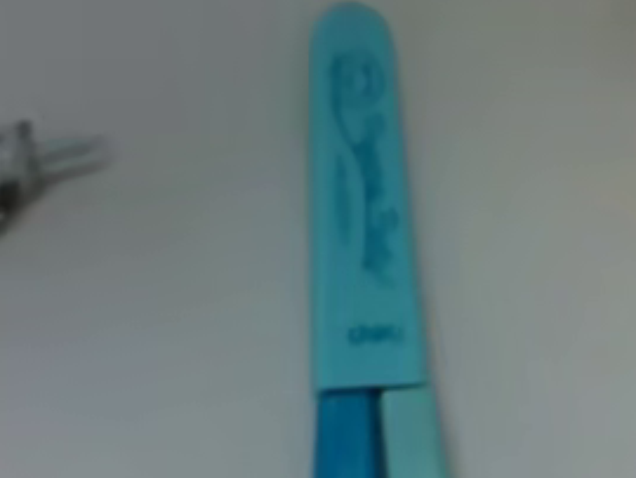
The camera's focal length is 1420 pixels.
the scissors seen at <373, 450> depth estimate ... 216 millimetres
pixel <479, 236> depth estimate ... 236 millimetres
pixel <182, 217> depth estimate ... 237 millimetres
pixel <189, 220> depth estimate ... 237 millimetres
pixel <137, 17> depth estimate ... 250 millimetres
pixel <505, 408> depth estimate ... 225 millimetres
